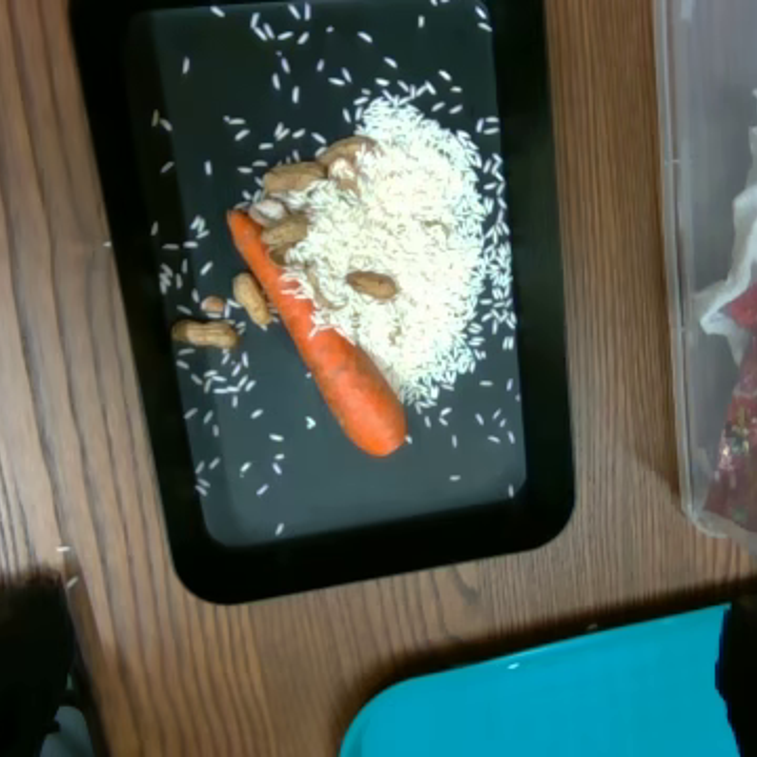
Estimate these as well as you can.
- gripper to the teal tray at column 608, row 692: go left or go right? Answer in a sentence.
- The teal tray at column 608, row 692 lies to the gripper's right.
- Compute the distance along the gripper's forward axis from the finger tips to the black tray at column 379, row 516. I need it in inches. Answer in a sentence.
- The black tray at column 379, row 516 lies ahead of the gripper tips, along the gripper axis, by 8.3 in.
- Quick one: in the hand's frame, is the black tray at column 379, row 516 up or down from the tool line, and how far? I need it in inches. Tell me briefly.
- Shift 5.6 in down.
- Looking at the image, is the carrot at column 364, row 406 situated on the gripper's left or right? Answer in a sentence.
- Relative to my fingers, the carrot at column 364, row 406 is on my left.
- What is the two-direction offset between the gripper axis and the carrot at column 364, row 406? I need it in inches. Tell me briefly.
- Move 0.6 in left and 3.0 in down.
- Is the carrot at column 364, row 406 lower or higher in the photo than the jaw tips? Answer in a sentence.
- The carrot at column 364, row 406 is higher in the photo.
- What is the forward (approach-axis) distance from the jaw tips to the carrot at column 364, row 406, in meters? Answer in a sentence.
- The forward distance from the fingertips along the tool axis to the carrot at column 364, row 406 is 0.205 m.
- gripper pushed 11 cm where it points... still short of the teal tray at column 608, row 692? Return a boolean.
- True
